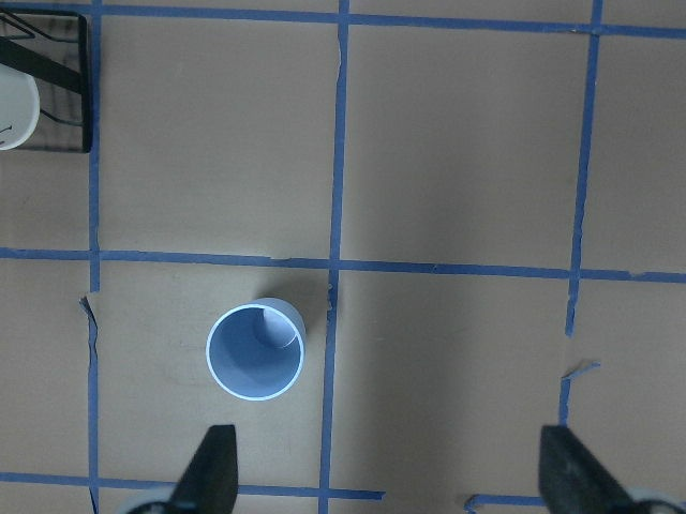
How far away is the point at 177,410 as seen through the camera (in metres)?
0.510

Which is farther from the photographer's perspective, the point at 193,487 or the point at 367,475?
the point at 367,475

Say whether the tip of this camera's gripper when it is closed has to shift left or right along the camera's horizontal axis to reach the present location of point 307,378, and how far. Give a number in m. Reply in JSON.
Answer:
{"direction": "left", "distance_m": 0.052}

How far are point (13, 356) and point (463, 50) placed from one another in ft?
1.787

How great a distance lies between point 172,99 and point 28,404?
1.131 feet

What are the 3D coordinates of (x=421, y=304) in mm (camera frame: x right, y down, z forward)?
(76, 46, 500)

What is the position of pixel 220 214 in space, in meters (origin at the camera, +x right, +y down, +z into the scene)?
(-0.125, -0.044, 0.495)

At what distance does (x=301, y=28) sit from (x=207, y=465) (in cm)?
45.2

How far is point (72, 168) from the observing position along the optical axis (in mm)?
491

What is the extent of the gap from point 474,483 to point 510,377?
0.385ft

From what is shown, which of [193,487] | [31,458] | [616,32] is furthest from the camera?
[31,458]

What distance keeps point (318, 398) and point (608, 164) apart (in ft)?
1.218

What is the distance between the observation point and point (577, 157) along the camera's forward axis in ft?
1.602

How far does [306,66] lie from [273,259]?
191 mm

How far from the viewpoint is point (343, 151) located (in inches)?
19.26

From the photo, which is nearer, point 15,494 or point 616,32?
point 616,32

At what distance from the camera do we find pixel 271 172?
1.611 ft

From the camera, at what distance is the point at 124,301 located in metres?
0.502

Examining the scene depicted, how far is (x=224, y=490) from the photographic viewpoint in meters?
0.133

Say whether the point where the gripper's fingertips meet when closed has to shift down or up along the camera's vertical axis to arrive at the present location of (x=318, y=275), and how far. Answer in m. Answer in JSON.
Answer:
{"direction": "up", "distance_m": 0.041}

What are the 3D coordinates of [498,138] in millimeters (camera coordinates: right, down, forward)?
(150, -118, 487)

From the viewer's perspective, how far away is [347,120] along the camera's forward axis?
1.597 feet

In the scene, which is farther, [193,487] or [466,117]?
[466,117]

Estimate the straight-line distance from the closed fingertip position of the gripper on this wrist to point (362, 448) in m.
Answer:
0.377

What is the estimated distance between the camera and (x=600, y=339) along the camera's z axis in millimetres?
502

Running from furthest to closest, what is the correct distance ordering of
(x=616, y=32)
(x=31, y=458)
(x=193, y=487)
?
1. (x=31, y=458)
2. (x=616, y=32)
3. (x=193, y=487)

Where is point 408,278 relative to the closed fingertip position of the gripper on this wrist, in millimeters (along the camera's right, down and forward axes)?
(51, -37, 338)
